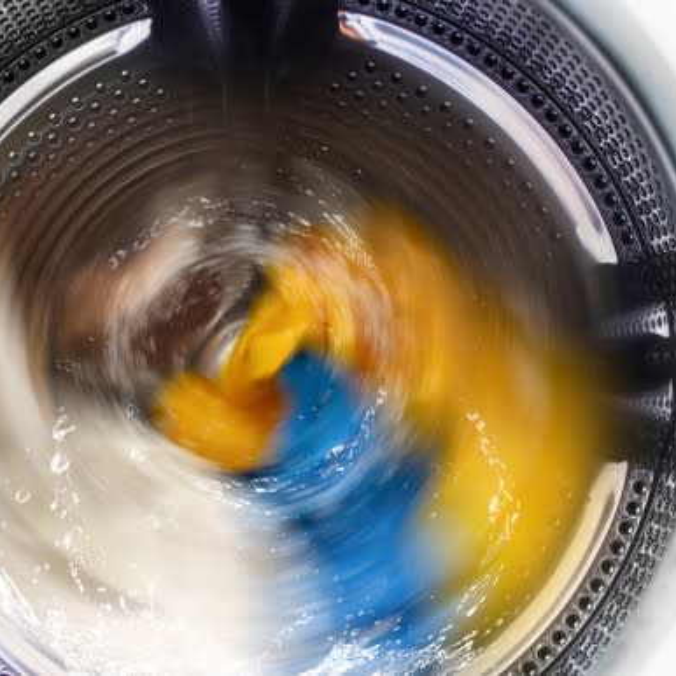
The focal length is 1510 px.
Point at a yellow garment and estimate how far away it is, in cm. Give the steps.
Position in the image: (436, 386)
Opposite edges: (261, 298), (584, 498)
Span in pixels = √((584 − 261)² + (498 − 298)²) = 380 px
Actual span ≈ 19.8 cm
Distance from the camera = focal length × actual span / span in pixels = 1510 × 19.8 / 380 = 78.7 cm
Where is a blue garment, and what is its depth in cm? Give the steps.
Position in the image: (345, 521)
Opposite edges: (307, 352), (380, 650)
Span in pixels = √((380 − 307)² + (650 − 352)²) = 307 px
Actual span ≈ 16.1 cm
Distance from the camera = focal length × actual span / span in pixels = 1510 × 16.1 / 307 = 79.2 cm
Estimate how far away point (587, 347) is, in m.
0.765
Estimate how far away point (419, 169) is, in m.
0.782
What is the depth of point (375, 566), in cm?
78.5
